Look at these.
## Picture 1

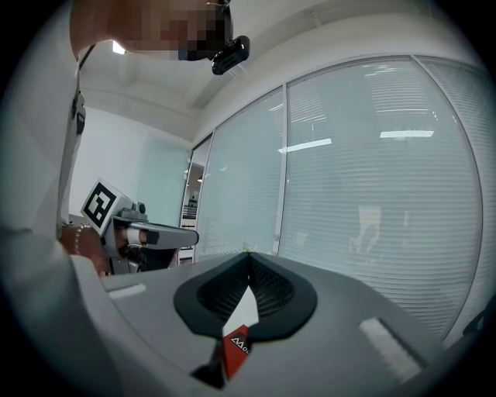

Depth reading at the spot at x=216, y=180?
Around 123.2 centimetres.
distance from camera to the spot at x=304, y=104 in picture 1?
Around 64.7 centimetres.
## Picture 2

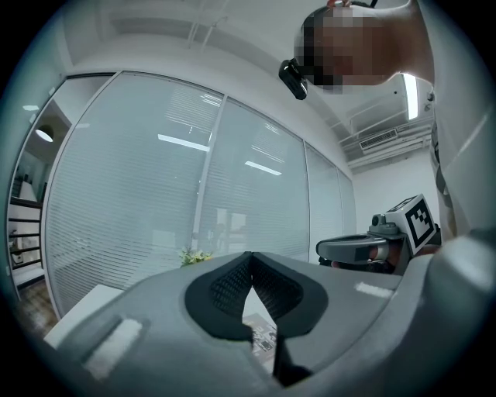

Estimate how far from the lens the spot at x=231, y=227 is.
Around 74.1 centimetres.
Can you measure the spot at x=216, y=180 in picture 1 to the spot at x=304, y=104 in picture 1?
Around 106.2 centimetres.
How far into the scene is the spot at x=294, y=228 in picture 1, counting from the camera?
Around 56.7 centimetres.
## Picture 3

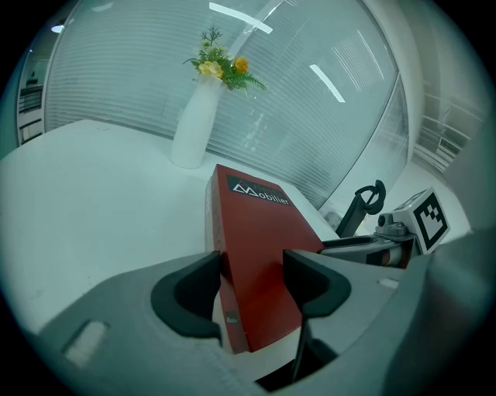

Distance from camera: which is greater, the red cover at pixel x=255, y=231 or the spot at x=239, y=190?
The spot at x=239, y=190.
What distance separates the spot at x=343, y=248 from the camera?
Around 12.0 centimetres.
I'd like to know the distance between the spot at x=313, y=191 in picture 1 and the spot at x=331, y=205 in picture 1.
Around 10.7 centimetres.
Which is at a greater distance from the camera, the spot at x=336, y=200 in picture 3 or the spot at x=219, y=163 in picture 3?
The spot at x=336, y=200 in picture 3.
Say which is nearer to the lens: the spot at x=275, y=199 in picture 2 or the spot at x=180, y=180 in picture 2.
The spot at x=180, y=180 in picture 2.
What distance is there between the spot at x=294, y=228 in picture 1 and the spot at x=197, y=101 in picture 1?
Around 313.0 centimetres.
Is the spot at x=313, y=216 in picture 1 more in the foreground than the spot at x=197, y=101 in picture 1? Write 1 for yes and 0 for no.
1
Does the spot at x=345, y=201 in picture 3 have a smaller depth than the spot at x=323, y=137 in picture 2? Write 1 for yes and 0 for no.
1
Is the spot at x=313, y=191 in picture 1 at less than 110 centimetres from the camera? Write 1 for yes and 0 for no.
1
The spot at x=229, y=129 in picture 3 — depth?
Around 46.0 centimetres.
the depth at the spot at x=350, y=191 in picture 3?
Around 94.3 centimetres.
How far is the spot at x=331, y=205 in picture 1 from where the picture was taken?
Around 46.5 centimetres.
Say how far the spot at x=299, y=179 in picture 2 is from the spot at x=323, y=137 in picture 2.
Around 145.8 centimetres.
